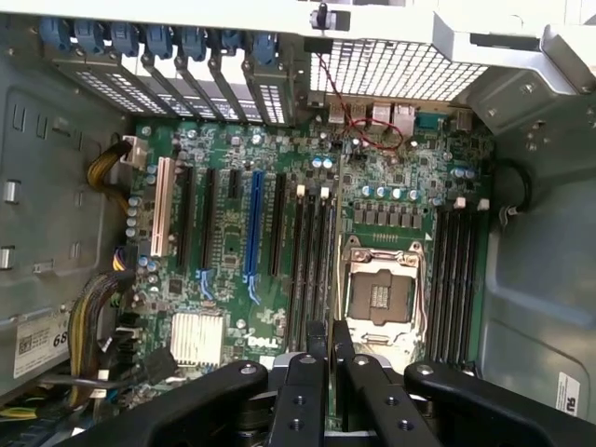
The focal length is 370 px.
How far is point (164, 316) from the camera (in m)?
0.33
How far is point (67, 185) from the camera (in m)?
0.25
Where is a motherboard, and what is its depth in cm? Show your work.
Position in the image: (265, 230)
Edges: (138, 250), (435, 243)
Span in pixels = √((435 − 138)² + (250 − 243)²) = 297 px
Physical span ≈ 26.2 cm
Distance from the camera = focal length × physical span / span in pixels = 370 × 26.2 / 297 = 32.6 cm
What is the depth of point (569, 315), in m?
0.22
